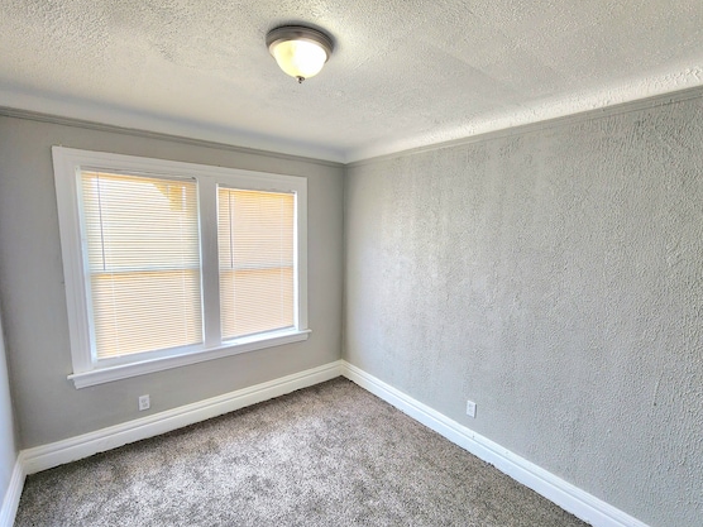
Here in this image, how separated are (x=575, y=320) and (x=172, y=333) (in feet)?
9.11

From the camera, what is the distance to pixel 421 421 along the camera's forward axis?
285 cm

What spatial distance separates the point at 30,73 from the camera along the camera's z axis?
5.86 feet

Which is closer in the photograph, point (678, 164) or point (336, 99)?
point (678, 164)

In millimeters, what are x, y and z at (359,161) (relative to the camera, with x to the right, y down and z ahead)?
(80, -966, 3349)

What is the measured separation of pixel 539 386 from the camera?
2.10 meters

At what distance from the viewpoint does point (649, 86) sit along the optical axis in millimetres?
1652

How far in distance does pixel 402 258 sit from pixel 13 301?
8.74 feet

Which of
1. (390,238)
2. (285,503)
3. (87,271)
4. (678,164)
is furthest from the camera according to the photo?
(390,238)

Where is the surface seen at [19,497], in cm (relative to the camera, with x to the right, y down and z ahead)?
(-191, 135, 194)

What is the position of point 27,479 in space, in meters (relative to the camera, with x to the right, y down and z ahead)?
(-2.02, 1.35, 2.10)

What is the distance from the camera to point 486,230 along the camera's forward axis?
7.80ft

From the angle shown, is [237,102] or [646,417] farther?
[237,102]

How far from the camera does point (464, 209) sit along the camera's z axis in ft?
8.22

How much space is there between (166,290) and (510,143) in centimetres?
264

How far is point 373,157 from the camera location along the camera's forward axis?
3.19 metres

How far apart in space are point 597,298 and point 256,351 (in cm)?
260

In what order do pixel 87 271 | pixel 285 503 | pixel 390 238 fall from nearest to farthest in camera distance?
pixel 285 503 < pixel 87 271 < pixel 390 238

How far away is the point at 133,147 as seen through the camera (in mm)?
2436

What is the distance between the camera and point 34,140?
2120 millimetres

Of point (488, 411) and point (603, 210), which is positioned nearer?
point (603, 210)

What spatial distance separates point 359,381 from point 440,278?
4.94 ft

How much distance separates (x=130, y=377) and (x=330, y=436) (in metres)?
1.54
